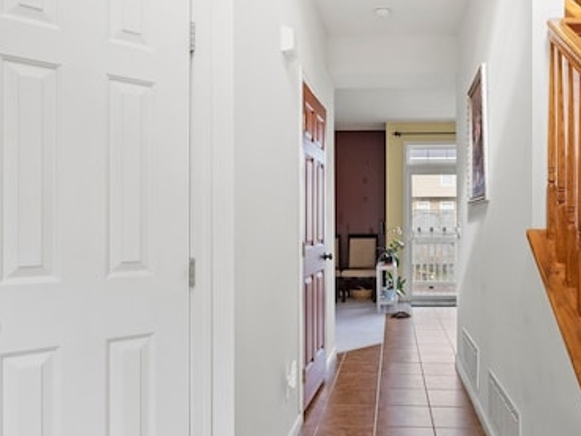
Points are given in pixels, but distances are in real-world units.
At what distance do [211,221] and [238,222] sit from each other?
17 centimetres

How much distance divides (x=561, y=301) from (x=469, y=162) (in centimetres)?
183

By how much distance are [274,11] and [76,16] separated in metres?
1.08

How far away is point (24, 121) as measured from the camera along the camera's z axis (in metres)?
1.39

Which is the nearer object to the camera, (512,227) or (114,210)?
(114,210)

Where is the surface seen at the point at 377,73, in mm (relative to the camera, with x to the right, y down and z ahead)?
(745, -1210, 4022)

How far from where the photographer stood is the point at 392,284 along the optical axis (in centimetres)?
689

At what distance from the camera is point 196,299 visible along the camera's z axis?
1582mm

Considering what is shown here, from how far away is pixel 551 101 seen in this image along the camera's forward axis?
161cm

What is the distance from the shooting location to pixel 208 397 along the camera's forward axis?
1.57 meters

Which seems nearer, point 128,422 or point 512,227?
point 128,422

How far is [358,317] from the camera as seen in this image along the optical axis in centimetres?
616

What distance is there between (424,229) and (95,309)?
6.62m

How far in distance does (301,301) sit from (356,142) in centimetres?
576

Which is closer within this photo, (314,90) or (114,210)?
(114,210)

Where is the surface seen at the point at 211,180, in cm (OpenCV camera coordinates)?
(-24, -12, 163)

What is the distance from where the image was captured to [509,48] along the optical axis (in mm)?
2091

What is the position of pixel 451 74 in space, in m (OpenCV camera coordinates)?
(1.38, -1.22, 3.97)

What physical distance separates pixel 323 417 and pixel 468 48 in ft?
8.79

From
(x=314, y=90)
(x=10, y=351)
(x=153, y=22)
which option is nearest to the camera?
(x=10, y=351)

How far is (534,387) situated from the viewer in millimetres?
1570

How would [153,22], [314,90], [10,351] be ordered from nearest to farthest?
[10,351] < [153,22] < [314,90]

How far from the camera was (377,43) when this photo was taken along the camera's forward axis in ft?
13.2
